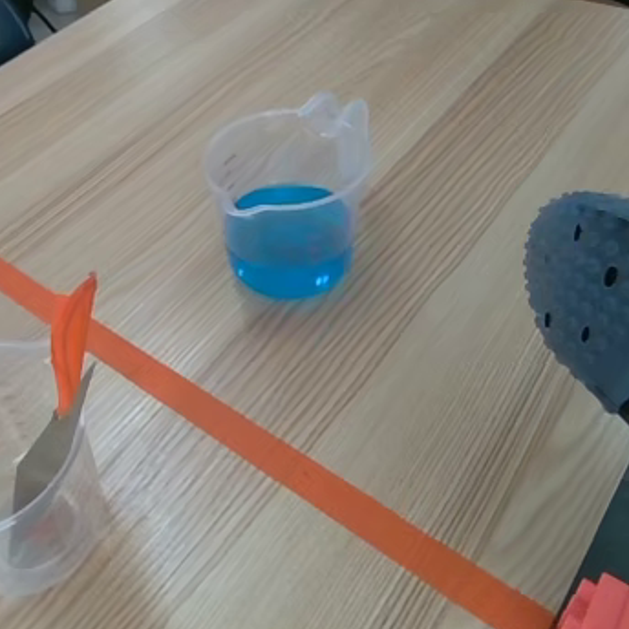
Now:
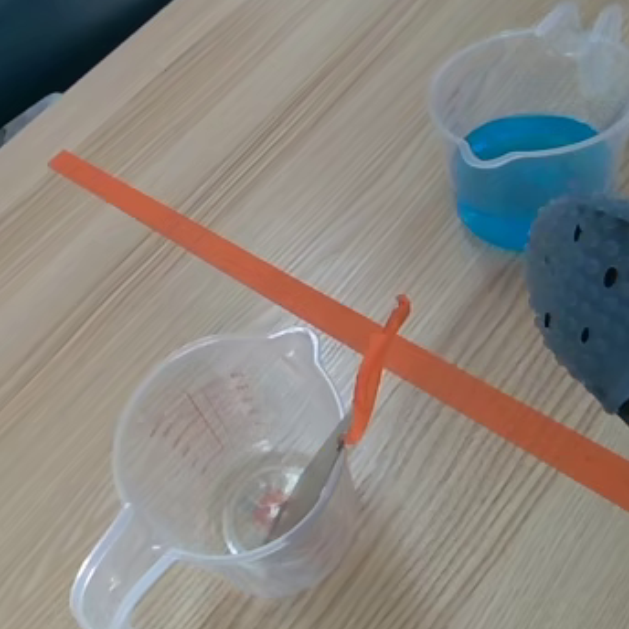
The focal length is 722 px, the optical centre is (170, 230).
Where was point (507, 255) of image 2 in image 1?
[268, 301]
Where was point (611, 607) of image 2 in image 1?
[305, 598]
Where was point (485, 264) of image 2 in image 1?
[249, 308]
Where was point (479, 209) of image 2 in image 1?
[243, 258]
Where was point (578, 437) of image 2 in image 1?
[300, 456]
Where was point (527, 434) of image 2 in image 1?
[260, 453]
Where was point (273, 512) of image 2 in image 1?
hidden
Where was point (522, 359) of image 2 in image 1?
[266, 390]
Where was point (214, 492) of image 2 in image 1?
out of view
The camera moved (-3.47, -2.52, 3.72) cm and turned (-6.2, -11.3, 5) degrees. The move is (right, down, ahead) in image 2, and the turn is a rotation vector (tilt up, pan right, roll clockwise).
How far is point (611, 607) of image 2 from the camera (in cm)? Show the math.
Same point in image 1: (305, 598)
Lens distortion: too large to triangulate
Depth ≈ 26.9 cm
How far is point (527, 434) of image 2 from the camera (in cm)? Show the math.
Same point in image 1: (260, 453)
Lens distortion: small
Corrected for the turn = (260, 453) rotated by (6.2, 11.3, -5) degrees = (422, 363)
Parallax in x = 422 - 527 = -105 px
Pixels from centre = 422 - 170 = 252 px
Depth = (focal length * move right - pixels from centre * move ahead) / parallax = (722 * (-3.47) - 252 * 3.72) / (-105) = (-2505.34 - 937.44) / (-105) = -3442.78 / (-105) = 32.8 cm
